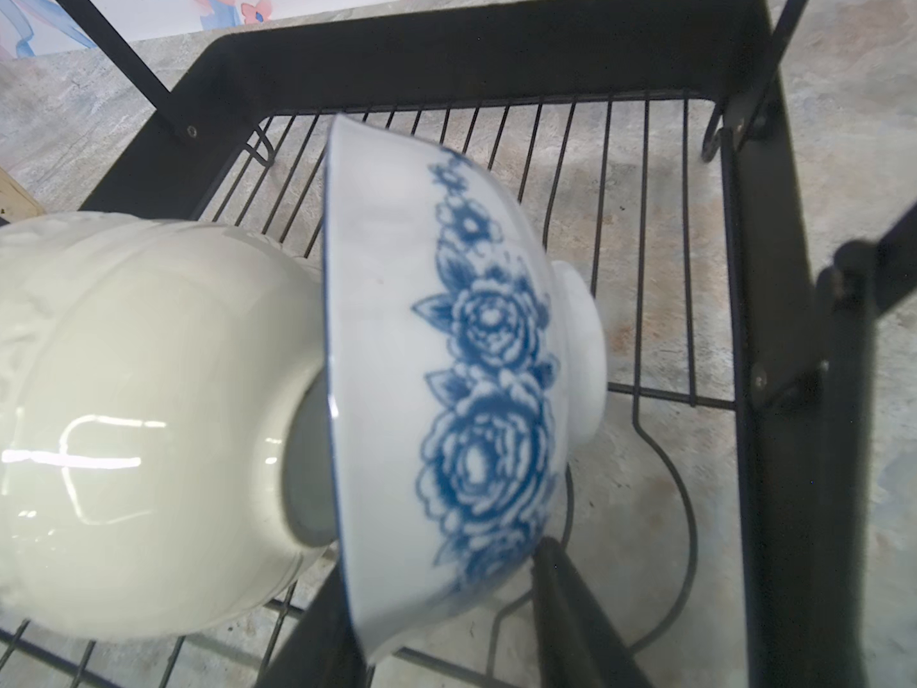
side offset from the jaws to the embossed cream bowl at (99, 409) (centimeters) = 6.3 to the left
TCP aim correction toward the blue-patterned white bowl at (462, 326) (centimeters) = 0.2 to the right; 5.7 up
